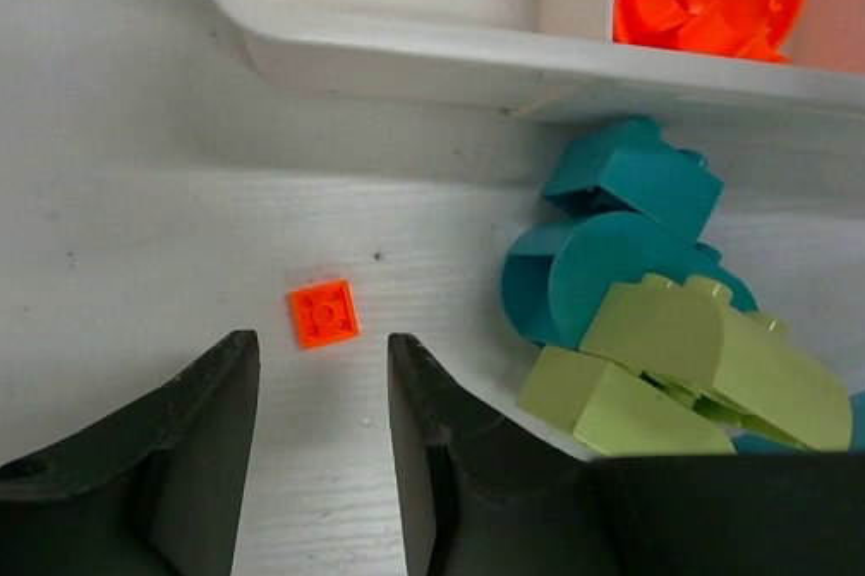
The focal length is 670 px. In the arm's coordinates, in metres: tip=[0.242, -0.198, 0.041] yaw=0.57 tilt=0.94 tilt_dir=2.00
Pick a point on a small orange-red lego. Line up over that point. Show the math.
Small orange-red lego: at (325, 316)
Where the gripper would land: (314, 338)
Gap right in the image ≈ 0.003 m
Gap up in the image ≈ 0.006 m
Image right, in the arm's axes = (cos(yaw), sin(yaw)) = (cos(0.57), sin(0.57)) = (0.842, 0.540)
Image up, in the arm's axes = (-sin(yaw), cos(yaw)) = (-0.540, 0.842)
Move = gap right × image right + gap up × image up = 0.003 × (0.842, 0.540) + 0.006 × (-0.540, 0.842) = (-0.001, 0.007) m
Goal = tip + move = (0.242, -0.198) + (-0.001, 0.007) = (0.241, -0.191) m
Distance to move = √((-0.001)² + 0.007²) = 0.007 m
Already lined up (within 0.02 m)? 0.007 < 0.02, so yes
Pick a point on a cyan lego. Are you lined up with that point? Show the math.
Cyan lego: at (622, 168)
Where the gripper would land: (314, 338)
Gap right in the image ≈ 0.073 m
Gap up in the image ≈ 0.042 m
Image right, in the arm's axes = (cos(yaw), sin(yaw)) = (cos(0.57), sin(0.57)) = (0.842, 0.540)
Image up, in the arm's axes = (-sin(yaw), cos(yaw)) = (-0.540, 0.842)
Move = gap right × image right + gap up × image up = 0.073 × (0.842, 0.540) + 0.042 × (-0.540, 0.842) = (0.039, 0.075) m
Goal = tip + move = (0.242, -0.198) + (0.039, 0.075) = (0.281, -0.123) m
Distance to move = √(0.039² + 0.075²) = 0.085 m
Lined up (within 0.02 m)? 0.085 ≥ 0.02, so no
